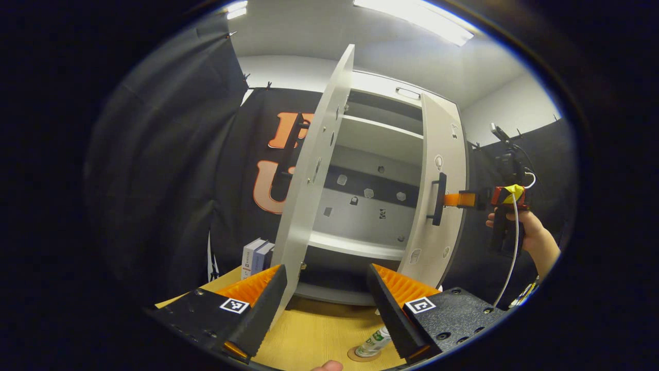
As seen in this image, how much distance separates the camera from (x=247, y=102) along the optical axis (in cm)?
92.3

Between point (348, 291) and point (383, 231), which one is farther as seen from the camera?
point (383, 231)

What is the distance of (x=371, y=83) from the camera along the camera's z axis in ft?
1.716

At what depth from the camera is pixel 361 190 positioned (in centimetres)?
71.9

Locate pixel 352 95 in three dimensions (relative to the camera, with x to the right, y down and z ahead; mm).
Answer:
(97, -419, 561)

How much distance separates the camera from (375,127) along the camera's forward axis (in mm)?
516

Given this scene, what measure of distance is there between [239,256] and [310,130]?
981mm

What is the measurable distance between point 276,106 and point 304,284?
1.172 metres

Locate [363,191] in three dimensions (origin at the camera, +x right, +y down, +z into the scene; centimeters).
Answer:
(15.8, 1.9, 71.8)

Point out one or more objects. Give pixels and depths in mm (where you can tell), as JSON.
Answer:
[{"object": "round tan coaster", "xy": [353, 354]}, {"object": "pale matte cabinet", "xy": [370, 201], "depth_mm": 712}, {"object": "wood-grain tabletop", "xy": [319, 335]}]

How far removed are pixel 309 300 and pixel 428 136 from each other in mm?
771

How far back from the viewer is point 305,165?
21.0 centimetres

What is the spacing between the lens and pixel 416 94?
50.6 cm

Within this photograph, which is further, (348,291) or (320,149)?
(348,291)

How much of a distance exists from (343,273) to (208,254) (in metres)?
0.762

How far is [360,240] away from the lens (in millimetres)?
679

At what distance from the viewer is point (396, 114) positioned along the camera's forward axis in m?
0.601

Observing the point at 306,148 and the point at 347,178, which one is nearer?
the point at 306,148
